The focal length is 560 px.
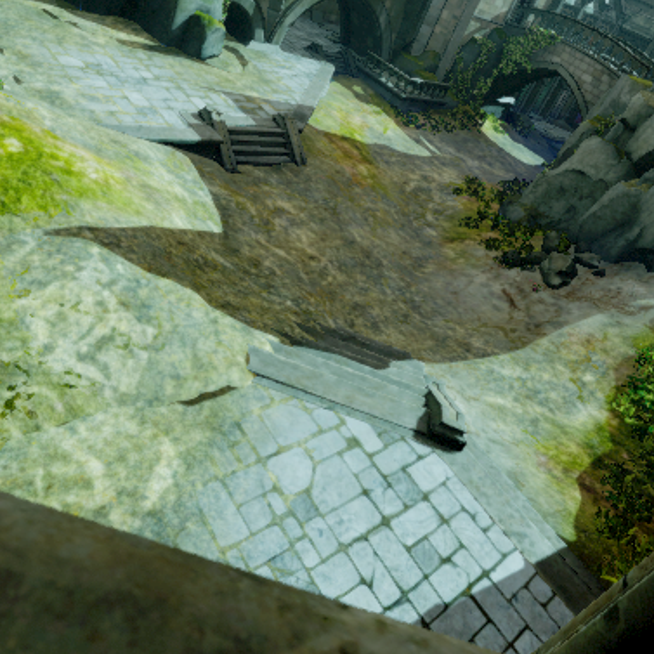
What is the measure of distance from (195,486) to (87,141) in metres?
9.34

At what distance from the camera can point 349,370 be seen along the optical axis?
37.2 ft

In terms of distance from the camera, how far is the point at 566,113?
45698 millimetres

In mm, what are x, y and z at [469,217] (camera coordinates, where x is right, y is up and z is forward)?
(5679, 4438, 21560)

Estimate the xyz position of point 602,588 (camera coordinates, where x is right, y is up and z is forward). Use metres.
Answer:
(4.46, -4.11, 9.63)

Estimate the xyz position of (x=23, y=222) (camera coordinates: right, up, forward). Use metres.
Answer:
(-5.33, 1.88, 9.71)

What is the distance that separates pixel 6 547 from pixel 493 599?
9452 mm

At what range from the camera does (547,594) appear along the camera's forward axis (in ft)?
30.0

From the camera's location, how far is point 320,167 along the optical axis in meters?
19.4

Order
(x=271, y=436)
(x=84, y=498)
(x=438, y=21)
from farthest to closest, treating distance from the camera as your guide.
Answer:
(x=438, y=21) > (x=271, y=436) > (x=84, y=498)

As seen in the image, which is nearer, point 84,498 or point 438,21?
point 84,498

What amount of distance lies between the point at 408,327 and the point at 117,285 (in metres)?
7.89

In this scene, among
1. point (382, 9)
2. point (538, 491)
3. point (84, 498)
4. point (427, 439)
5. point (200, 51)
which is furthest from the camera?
point (382, 9)

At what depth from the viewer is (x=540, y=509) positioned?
1097 centimetres

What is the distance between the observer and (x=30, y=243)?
31.0ft

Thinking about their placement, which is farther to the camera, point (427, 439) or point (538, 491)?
point (538, 491)

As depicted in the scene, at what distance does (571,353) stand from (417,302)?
4350 millimetres

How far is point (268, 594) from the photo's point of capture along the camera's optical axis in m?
0.53

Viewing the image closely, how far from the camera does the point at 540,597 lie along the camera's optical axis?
9.06 metres

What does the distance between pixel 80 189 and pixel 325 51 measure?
2345cm

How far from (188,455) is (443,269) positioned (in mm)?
11815

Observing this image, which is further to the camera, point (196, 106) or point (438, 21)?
point (438, 21)

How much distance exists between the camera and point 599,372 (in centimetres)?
1448
